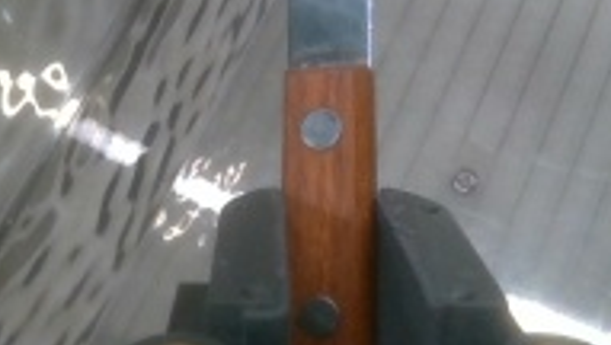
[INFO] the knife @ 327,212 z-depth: 0.09 metres
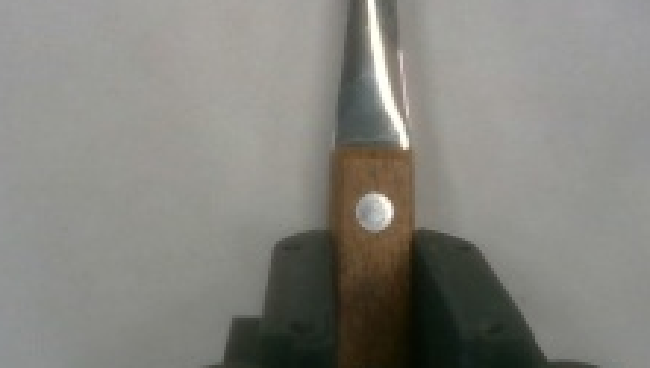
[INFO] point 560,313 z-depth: 0.11 metres
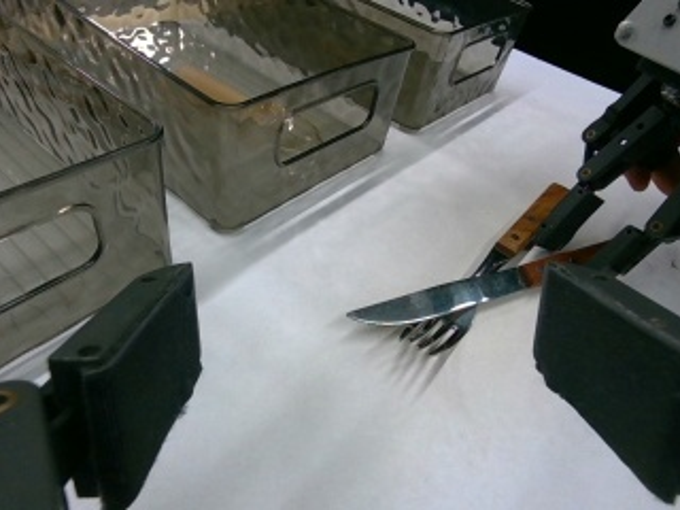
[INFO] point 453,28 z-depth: 0.45 metres
